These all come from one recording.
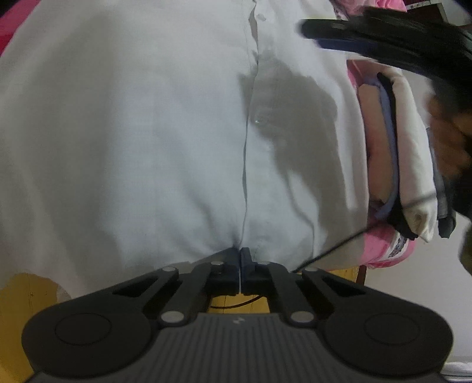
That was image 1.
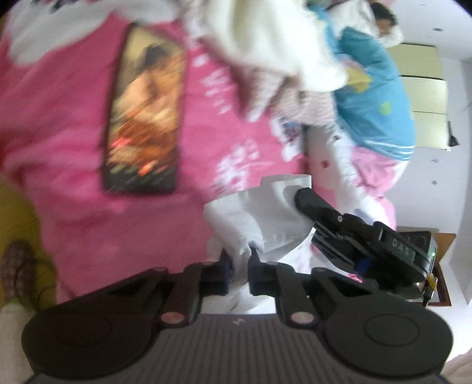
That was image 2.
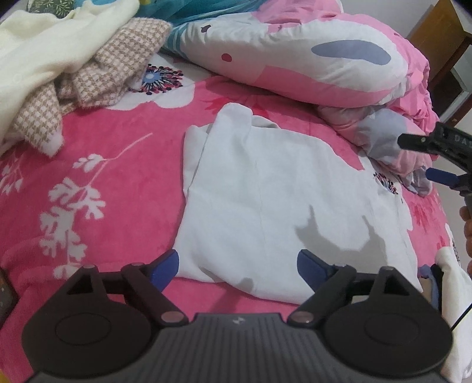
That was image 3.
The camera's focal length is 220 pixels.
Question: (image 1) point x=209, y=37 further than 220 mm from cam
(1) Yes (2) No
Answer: 2

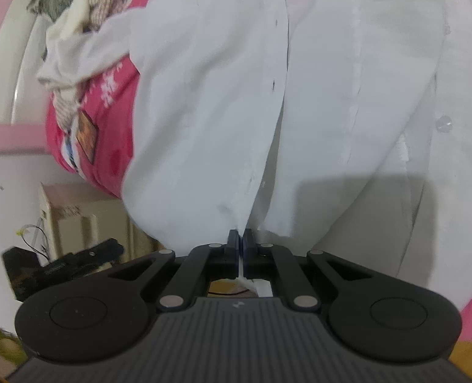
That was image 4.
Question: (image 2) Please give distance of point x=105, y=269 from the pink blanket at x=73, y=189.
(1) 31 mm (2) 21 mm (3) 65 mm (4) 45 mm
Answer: 3

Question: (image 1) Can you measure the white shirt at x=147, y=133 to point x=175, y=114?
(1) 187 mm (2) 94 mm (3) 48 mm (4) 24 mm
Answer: 4

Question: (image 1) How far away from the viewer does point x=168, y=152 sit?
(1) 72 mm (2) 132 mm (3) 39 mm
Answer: 2

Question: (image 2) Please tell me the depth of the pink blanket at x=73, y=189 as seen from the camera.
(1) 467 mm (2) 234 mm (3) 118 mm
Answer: 3

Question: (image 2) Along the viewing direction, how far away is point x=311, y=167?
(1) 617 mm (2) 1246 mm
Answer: 1

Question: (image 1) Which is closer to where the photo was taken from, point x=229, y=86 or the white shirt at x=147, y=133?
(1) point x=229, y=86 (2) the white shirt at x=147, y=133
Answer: 2

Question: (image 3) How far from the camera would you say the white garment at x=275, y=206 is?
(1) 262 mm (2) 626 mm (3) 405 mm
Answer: 1

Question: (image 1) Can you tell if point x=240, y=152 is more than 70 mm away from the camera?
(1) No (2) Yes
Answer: 2

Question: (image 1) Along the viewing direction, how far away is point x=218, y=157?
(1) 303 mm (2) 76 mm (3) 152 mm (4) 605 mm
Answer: 3

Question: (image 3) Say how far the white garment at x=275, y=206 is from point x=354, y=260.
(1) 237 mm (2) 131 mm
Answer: 2

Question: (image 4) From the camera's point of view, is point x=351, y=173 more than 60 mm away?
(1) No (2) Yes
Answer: 2

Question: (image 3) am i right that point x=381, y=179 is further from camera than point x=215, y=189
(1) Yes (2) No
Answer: 1

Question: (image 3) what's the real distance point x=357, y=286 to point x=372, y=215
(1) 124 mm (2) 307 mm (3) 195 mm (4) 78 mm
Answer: 2

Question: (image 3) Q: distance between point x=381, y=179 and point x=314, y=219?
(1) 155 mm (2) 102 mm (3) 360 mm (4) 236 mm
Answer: 3

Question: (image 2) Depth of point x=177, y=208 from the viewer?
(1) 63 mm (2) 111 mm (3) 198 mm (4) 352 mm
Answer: 3

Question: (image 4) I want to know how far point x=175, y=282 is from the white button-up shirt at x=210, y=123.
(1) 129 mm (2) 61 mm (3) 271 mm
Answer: 1

